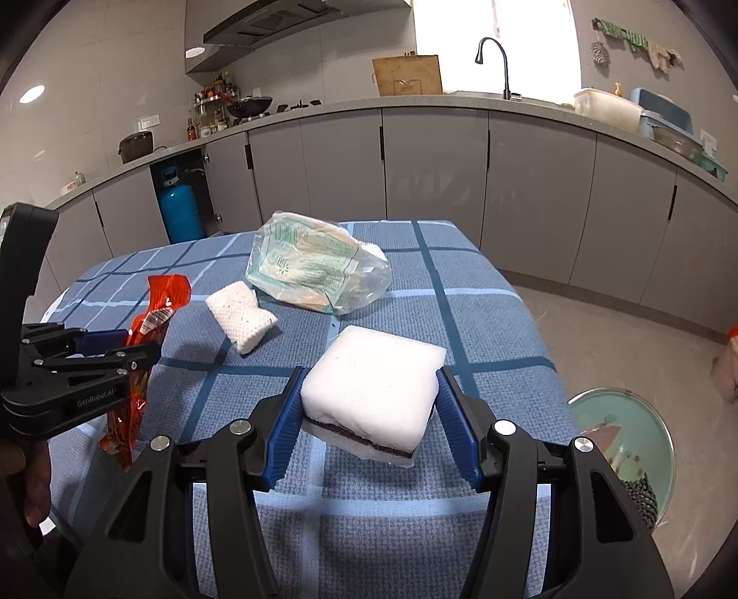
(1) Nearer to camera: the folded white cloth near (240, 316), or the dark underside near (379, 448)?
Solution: the dark underside
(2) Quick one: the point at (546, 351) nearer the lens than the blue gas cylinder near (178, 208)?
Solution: yep
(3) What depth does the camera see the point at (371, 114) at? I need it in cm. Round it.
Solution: 98 centimetres
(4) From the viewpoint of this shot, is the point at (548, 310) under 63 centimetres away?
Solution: nope
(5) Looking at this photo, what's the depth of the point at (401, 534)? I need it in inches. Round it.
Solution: 4 inches
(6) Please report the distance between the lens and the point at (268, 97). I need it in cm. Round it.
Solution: 140 centimetres
